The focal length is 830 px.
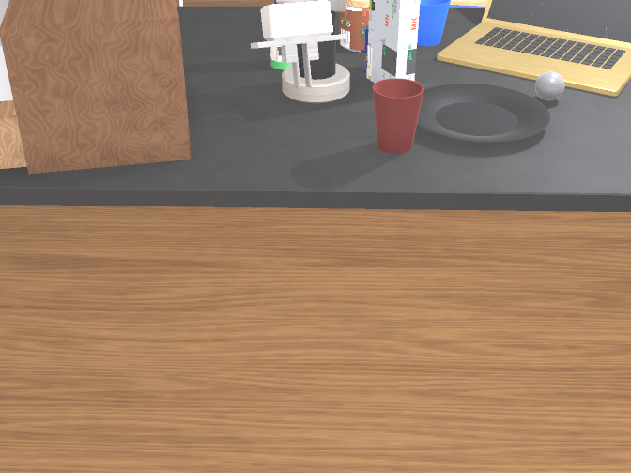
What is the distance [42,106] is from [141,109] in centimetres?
13.5

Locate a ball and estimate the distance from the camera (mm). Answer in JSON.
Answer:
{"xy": [549, 85], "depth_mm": 1392}

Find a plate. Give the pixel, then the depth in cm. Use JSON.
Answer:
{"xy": [482, 113], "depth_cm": 137.1}

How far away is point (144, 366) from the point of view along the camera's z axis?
1744 millimetres

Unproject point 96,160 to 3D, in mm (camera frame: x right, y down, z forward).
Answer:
(-321, -112, 1207)

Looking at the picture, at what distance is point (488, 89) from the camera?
1427 millimetres

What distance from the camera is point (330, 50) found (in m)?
1.394

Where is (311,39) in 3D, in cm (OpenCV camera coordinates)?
(-0.5, -22.1, 93.3)

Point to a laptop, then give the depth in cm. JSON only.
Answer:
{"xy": [562, 40], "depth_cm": 164.0}

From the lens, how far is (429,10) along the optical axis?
1.601 metres

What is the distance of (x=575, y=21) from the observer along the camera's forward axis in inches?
65.25

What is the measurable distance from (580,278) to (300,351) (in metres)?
0.731

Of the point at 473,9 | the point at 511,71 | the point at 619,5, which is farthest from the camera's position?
the point at 473,9

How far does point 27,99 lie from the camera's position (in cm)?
113.9

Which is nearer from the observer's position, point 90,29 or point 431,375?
point 90,29

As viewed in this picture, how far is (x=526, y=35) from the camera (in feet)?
5.473

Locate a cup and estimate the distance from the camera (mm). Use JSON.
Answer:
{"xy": [396, 114], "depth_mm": 1210}

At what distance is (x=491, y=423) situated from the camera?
1611mm

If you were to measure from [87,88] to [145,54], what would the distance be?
94mm

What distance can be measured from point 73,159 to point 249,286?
0.843m
